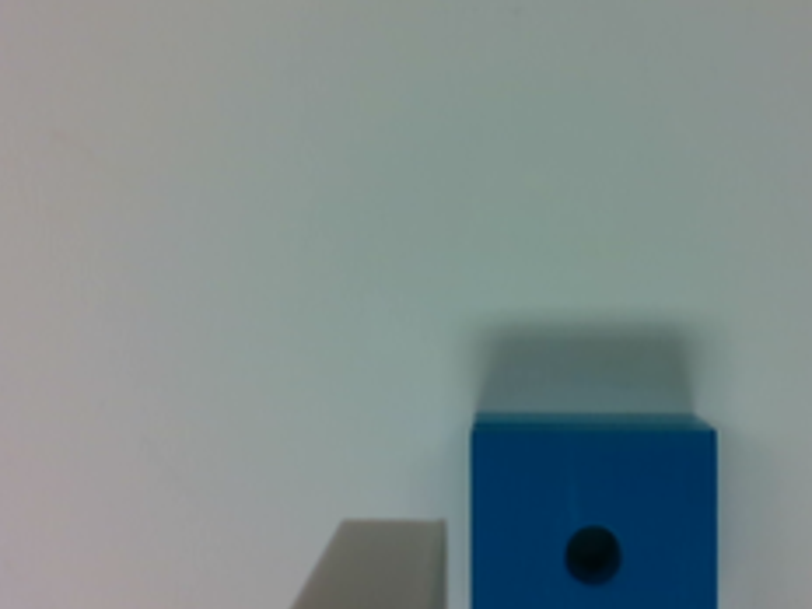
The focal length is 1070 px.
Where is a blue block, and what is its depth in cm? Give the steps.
Location: (596, 516)
Endpoints: (474, 546), (715, 546)
Size in pixels = 715 − 474 = 241 px
True size ≈ 6.7 cm
Depth = focal length × true size / size in pixels = 1070 × 6.7 / 241 = 29.7 cm
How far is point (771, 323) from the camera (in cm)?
32.3
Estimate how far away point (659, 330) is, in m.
0.32
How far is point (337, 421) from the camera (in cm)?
32.4
